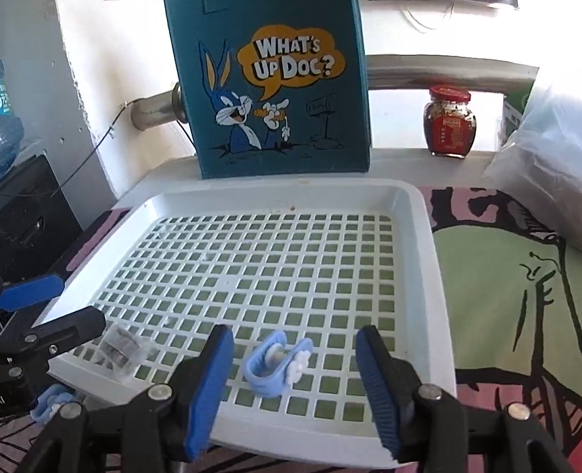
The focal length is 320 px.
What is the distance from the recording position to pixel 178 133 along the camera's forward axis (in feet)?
2.208

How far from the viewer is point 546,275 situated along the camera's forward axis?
19.8cm

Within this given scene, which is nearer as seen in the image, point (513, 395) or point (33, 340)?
point (33, 340)

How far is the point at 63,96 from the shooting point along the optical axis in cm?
38.8

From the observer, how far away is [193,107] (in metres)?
0.415

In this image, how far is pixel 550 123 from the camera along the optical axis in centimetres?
25.1

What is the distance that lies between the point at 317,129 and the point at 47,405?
428mm

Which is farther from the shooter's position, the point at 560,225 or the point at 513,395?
the point at 560,225

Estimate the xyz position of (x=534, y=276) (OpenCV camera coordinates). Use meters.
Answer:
(0.205, 0.031, 0.205)

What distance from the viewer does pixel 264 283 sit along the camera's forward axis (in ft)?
0.805

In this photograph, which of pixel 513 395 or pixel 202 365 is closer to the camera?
pixel 202 365

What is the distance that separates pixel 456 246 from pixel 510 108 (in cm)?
26.4

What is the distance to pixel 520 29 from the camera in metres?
0.949

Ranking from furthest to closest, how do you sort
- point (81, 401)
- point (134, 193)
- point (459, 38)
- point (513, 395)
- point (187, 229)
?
point (459, 38)
point (134, 193)
point (187, 229)
point (81, 401)
point (513, 395)

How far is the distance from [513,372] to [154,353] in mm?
246

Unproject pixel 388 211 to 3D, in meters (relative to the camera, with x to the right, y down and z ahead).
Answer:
(0.094, -0.025, 0.294)

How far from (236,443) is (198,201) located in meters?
0.280

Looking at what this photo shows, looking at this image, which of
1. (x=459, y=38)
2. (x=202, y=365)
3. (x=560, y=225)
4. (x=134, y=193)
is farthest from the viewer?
(x=459, y=38)

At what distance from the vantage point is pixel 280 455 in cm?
11.5

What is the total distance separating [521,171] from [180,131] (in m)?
0.680

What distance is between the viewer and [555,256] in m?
0.214

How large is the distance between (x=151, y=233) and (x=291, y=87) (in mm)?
257

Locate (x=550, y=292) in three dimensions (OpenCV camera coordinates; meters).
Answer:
(0.210, 0.043, 0.188)
